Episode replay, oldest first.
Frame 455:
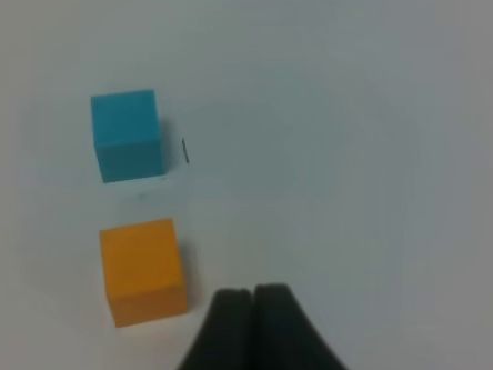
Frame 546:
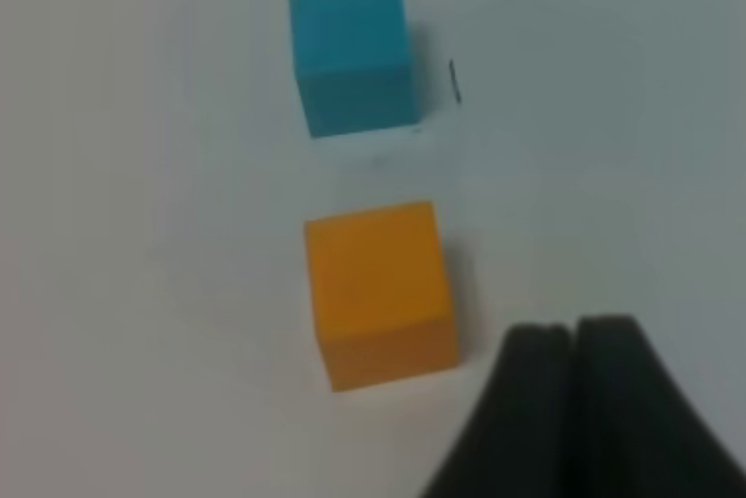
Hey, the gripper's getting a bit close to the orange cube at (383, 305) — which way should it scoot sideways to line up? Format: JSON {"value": "left"}
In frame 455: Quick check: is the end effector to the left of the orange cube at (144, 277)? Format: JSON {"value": false}
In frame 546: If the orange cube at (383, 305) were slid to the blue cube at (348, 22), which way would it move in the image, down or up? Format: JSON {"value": "up"}
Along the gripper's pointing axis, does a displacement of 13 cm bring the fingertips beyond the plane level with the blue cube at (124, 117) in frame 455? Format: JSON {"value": false}
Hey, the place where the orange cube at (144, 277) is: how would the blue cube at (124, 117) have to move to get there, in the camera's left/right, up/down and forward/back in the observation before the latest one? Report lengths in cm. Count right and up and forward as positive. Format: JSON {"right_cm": 2, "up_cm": -9, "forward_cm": -6}
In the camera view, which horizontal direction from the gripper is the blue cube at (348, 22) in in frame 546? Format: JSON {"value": "left"}
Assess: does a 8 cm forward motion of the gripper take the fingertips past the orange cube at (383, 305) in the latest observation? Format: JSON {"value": false}
